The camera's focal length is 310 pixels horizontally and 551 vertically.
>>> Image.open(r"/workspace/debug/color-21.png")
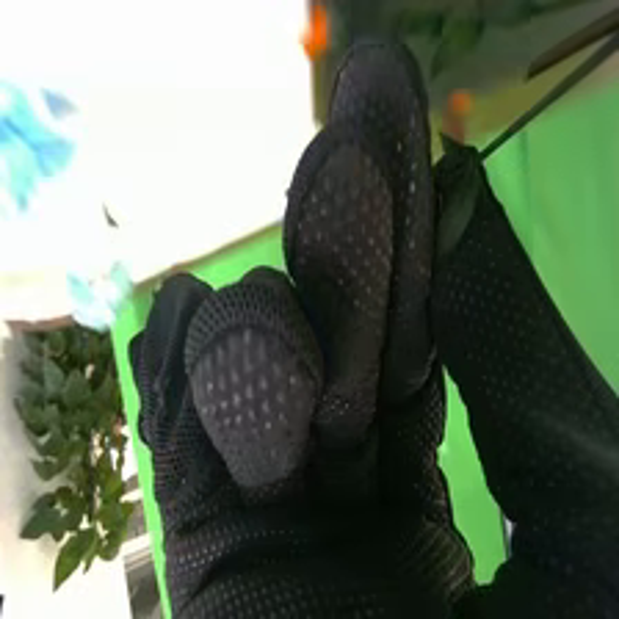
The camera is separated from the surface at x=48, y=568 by 250 centimeters.
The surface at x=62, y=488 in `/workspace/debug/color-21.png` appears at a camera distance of 249 centimeters.
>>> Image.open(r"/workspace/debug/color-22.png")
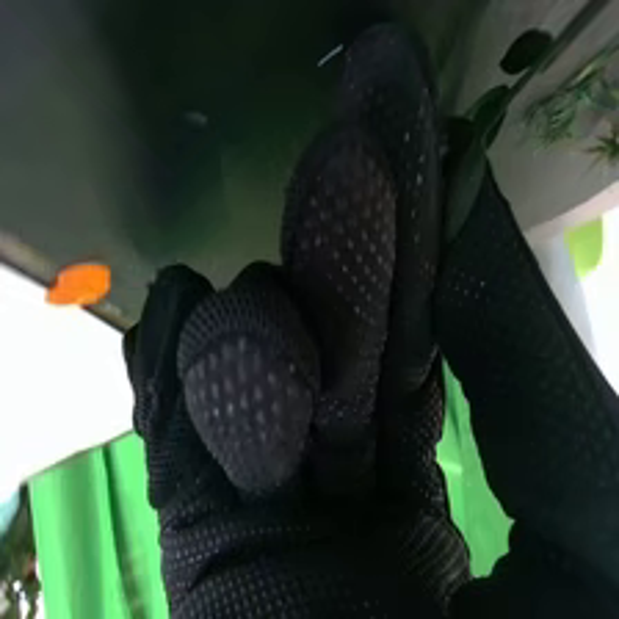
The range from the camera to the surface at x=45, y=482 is 113 centimeters.
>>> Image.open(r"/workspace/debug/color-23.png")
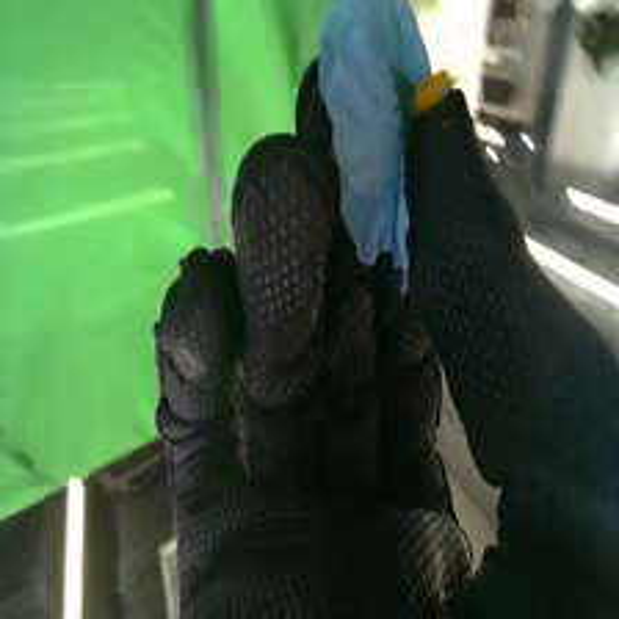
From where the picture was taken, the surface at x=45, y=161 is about 89 centimeters away.
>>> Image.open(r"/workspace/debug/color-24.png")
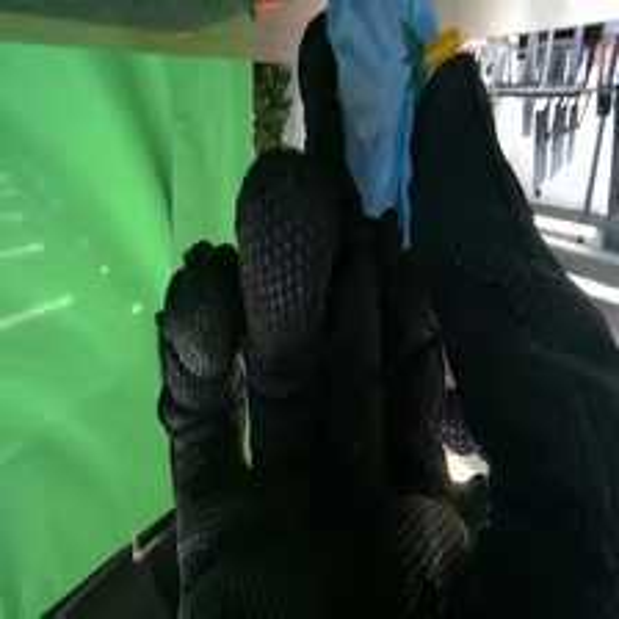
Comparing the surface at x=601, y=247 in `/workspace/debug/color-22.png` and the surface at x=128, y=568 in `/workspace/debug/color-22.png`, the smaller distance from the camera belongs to the surface at x=128, y=568 in `/workspace/debug/color-22.png`.
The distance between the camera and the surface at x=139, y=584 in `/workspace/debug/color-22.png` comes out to 114 centimeters.
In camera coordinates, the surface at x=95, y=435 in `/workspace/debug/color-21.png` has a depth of 264 centimeters.
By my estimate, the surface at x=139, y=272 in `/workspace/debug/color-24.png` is 116 centimeters from the camera.
